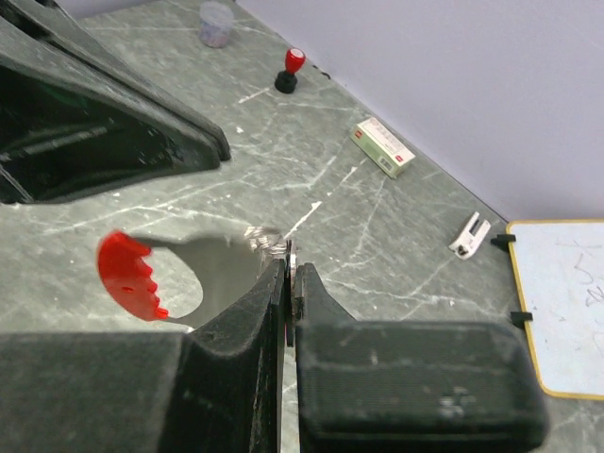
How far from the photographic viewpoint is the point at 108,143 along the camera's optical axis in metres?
0.14

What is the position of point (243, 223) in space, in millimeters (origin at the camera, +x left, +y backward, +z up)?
(92, -518, 1)

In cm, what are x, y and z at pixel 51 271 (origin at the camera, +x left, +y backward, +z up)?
(28.1, -40.1, -5.2)

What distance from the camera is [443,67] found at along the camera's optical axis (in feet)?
2.17

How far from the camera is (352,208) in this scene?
60.6cm

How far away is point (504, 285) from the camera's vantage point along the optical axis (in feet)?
2.10

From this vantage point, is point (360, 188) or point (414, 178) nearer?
point (360, 188)

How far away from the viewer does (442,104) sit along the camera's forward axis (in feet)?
2.30

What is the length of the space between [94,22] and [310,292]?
72.3 centimetres

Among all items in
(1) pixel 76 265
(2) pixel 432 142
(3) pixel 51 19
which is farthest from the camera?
(2) pixel 432 142

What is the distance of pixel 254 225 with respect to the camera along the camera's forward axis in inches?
20.57

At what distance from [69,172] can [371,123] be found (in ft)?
1.96

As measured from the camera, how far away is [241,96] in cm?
64.9

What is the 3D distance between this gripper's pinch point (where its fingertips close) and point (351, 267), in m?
0.40

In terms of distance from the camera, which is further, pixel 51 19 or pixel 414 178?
pixel 414 178

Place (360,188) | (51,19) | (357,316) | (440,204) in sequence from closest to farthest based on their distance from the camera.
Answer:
(51,19) < (357,316) < (360,188) < (440,204)

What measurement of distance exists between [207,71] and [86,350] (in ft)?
2.29

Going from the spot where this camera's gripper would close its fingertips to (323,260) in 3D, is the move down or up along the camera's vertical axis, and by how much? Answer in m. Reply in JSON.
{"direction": "down", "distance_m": 0.035}

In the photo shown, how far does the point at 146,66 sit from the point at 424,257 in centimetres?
55.4

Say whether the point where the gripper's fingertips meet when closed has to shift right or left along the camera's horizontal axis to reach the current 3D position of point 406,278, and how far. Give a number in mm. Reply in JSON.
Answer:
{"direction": "right", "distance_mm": 153}

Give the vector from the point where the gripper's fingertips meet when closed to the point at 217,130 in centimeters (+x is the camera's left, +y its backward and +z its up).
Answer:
(3.1, 0.9, 5.2)

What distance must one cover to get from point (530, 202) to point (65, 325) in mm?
771

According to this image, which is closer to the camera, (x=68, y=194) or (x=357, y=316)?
(x=68, y=194)

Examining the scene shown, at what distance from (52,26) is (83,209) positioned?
14.84 inches

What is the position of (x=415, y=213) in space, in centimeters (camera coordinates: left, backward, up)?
(-18.8, -65.3, 1.8)

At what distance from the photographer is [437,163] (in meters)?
0.77

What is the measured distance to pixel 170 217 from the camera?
0.48 meters
